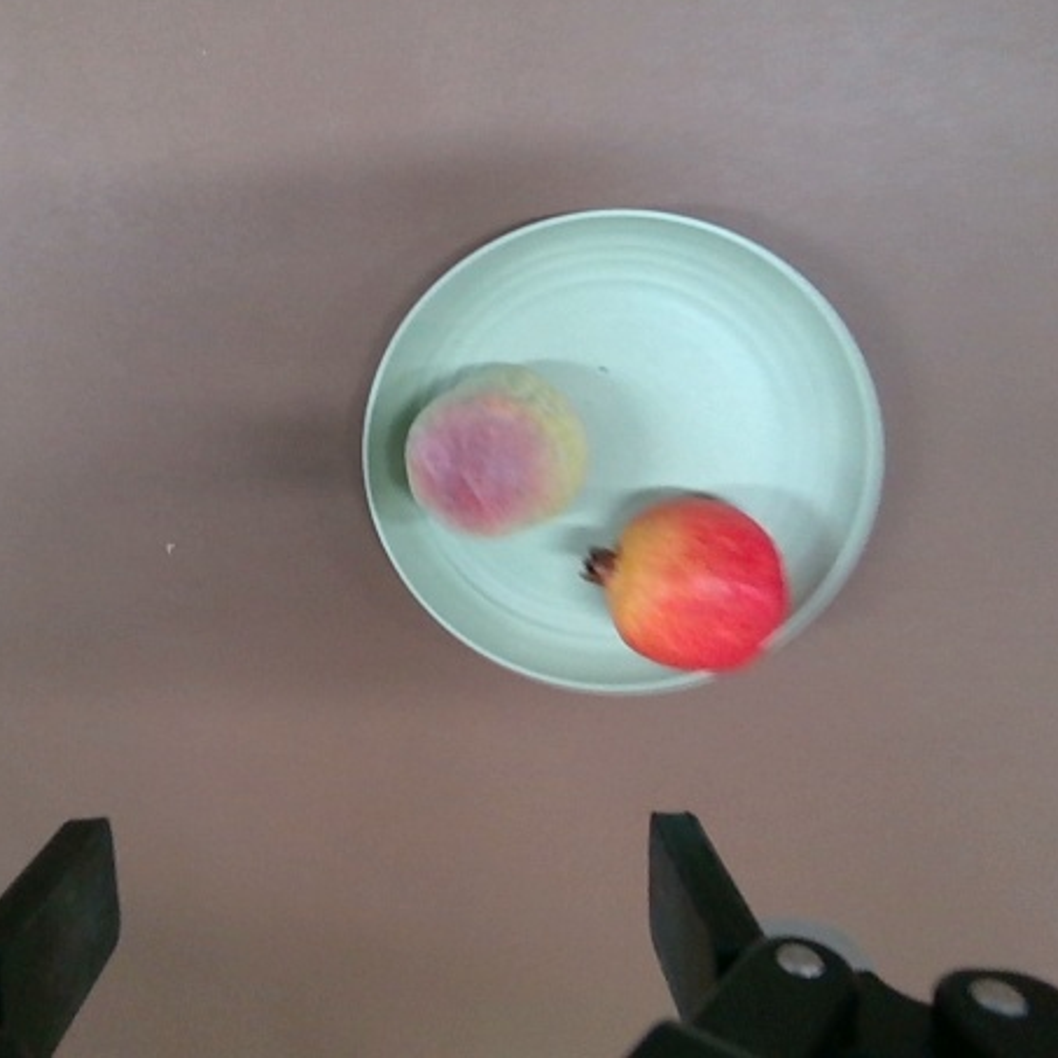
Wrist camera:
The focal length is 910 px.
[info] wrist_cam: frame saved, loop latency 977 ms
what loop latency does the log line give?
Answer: 977 ms
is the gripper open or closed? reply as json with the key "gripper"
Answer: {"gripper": "open"}
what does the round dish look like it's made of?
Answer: It looks like it's made of plastic.
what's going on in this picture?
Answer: a pale green plate with a pomegranate and a peach-like fruit sits on a brownish surface, with dark gripper fingers at the bottom edge.
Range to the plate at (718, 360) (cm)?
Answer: 39.7 cm, roughly.
